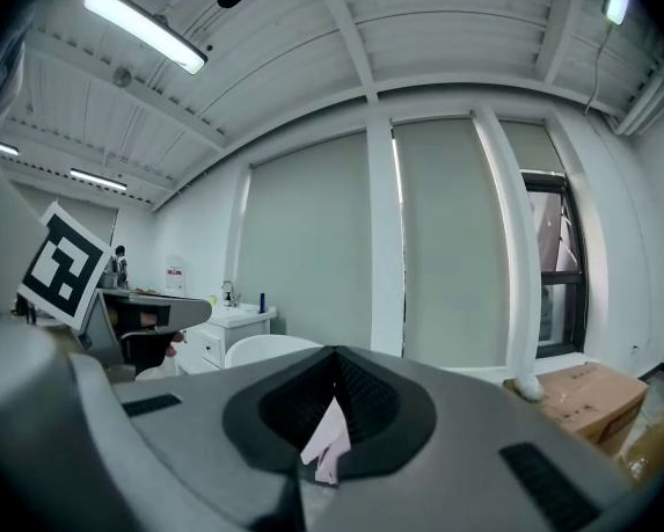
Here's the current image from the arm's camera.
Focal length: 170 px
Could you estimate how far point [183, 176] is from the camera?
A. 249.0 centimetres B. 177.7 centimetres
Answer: A
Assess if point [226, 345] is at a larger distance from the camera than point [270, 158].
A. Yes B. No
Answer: B
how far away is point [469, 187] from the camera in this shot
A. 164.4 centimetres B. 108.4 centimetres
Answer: B
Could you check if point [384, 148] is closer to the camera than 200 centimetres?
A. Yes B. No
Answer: A
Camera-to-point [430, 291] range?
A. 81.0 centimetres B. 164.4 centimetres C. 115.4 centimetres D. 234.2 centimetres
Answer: C
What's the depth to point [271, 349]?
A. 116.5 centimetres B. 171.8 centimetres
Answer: A
